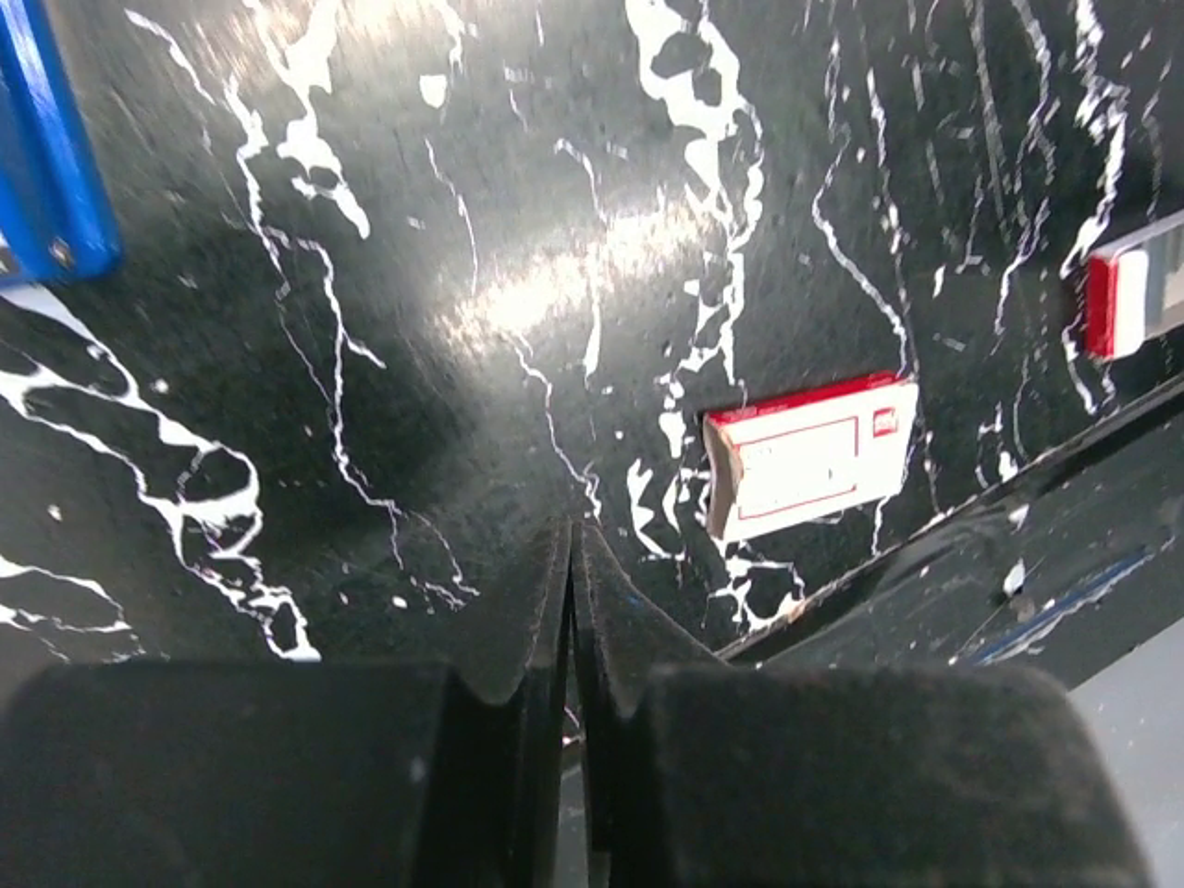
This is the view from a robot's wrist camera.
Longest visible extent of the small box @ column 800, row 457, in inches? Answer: 2.6 inches end to end.
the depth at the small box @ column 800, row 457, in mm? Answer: Somewhere near 220 millimeters.
